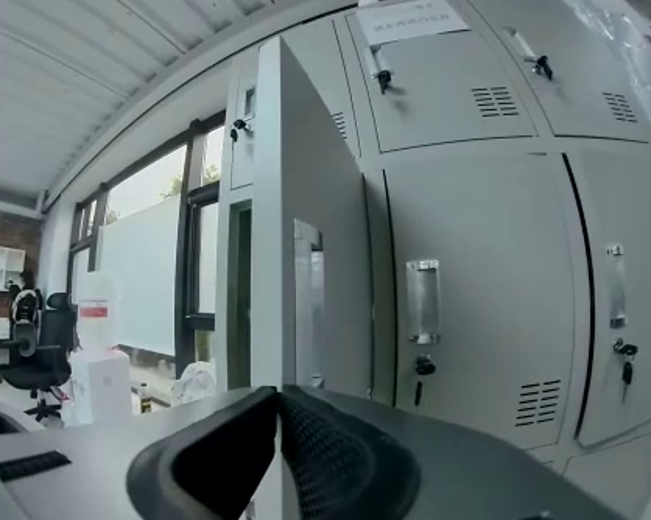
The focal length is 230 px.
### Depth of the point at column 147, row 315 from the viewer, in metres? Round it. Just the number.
1.50

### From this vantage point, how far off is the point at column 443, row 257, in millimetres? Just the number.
310

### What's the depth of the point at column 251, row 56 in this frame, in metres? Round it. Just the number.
0.50

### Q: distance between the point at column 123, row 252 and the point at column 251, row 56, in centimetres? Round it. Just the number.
214

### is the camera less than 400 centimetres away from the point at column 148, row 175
Yes.

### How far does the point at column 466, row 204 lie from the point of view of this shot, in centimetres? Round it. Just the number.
31

